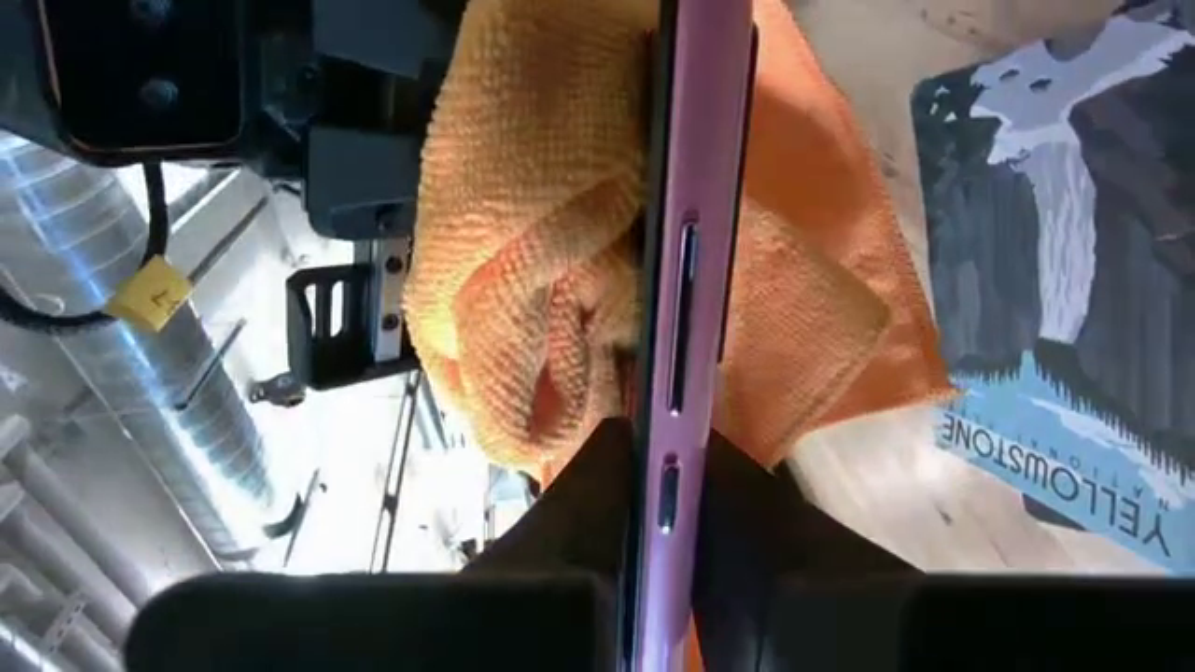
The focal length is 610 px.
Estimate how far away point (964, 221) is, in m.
0.327
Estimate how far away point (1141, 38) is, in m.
0.226
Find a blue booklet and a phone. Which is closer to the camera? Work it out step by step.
Blue booklet: pixel (1055, 127), depth: about 26.4 cm
Phone: pixel (702, 81), depth: about 6.7 cm
Comparison: 6.7 < 26.4
Closer: phone
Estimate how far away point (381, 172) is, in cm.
16.0
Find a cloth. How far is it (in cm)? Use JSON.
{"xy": [520, 301], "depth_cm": 10.1}
